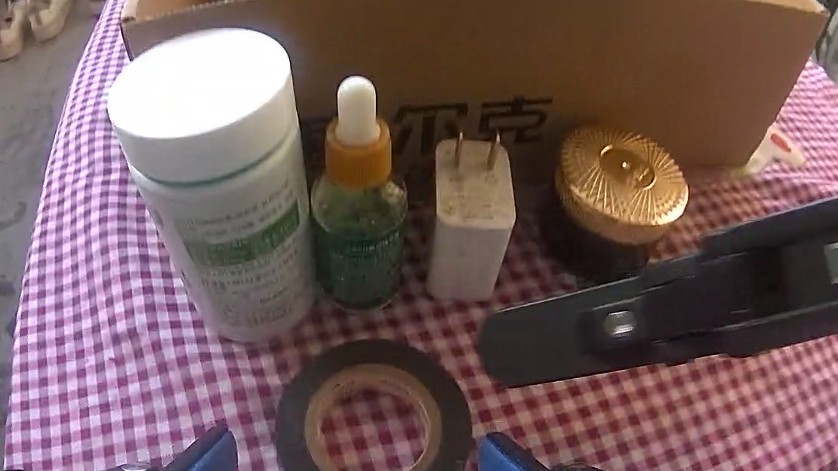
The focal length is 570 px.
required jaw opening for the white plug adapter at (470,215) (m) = 0.027
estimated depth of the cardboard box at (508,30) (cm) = 17.3
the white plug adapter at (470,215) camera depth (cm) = 18.4
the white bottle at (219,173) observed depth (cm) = 13.7
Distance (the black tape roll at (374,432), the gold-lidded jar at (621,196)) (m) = 0.125
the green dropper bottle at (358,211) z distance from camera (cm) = 17.3
